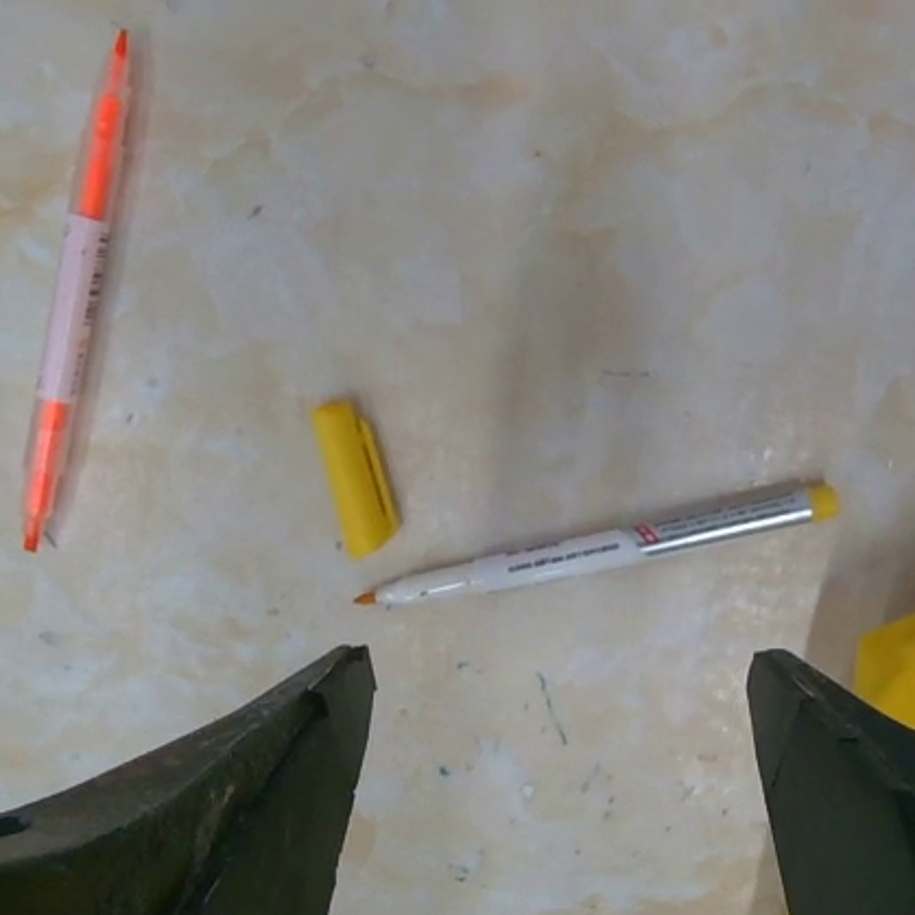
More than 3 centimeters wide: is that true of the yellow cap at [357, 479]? no
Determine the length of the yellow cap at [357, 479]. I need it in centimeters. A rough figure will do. 4 centimeters
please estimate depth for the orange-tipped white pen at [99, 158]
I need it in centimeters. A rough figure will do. 21 centimeters
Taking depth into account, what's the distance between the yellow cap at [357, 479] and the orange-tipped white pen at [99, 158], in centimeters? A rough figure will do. 10 centimeters
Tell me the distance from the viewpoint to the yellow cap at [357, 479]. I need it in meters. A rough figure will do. 0.23 meters
